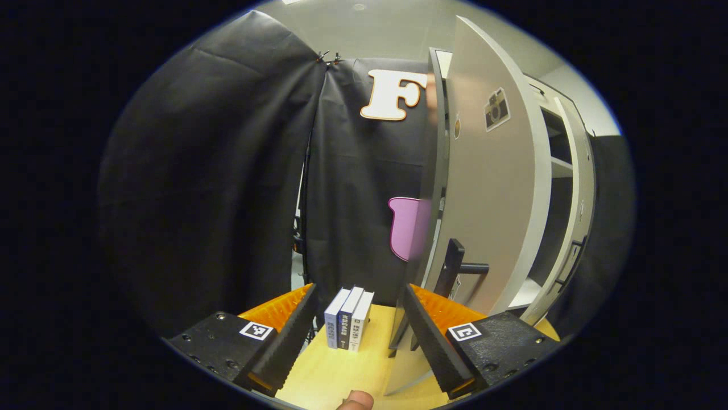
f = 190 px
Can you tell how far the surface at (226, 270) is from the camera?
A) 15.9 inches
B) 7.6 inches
A)
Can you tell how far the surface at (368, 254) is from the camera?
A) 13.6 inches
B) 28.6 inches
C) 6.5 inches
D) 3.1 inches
B)
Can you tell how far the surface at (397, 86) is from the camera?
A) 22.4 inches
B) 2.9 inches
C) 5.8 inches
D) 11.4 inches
A)
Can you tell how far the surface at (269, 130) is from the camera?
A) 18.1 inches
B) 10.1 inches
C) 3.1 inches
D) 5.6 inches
A)
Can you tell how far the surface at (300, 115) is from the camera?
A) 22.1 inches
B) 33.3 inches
A)
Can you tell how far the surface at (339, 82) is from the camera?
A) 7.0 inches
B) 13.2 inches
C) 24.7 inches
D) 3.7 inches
C)
